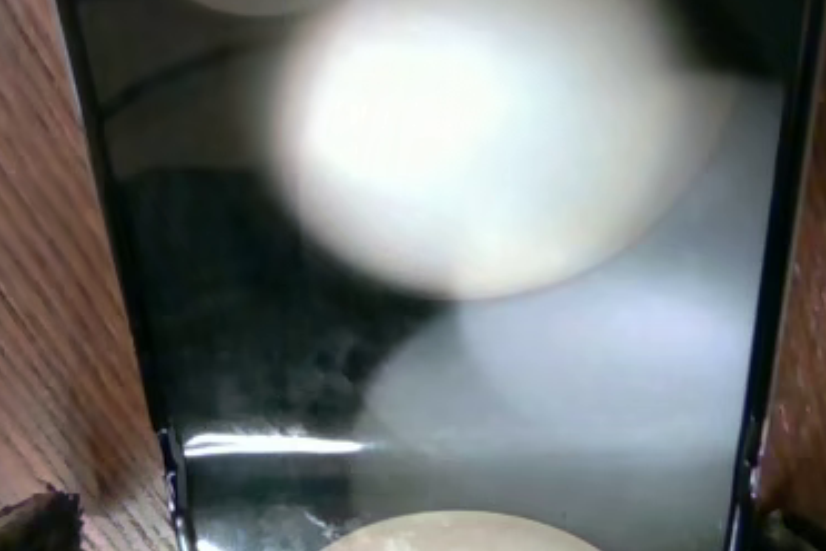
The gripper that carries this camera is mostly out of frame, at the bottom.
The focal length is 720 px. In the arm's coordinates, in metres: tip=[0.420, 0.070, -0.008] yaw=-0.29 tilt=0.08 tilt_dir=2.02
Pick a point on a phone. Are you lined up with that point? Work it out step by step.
Phone: pixel (396, 376)
Going straight down, the gripper lands at: (418, 545)
Error right in the picture ≈ -0.003 m
Error up in the picture ≈ 0.027 m
Picture right, in the arm's axes = (cos(yaw), sin(yaw)) = (cos(-0.29), sin(-0.29)) = (0.958, -0.286)
Picture up, in the arm's axes = (-sin(yaw), cos(yaw)) = (0.286, 0.958)
Move = error right × picture right + error up × picture up = -0.003 × (0.958, -0.286) + 0.027 × (0.286, 0.958) = (0.005, 0.027) m
New position = tip + move = (0.420, 0.070) + (0.005, 0.027) = (0.425, 0.097) m
Distance to move = √(0.005² + 0.027²) = 0.027 m
Lined up (within 0.02 m)? 0.027 ≥ 0.02, so no
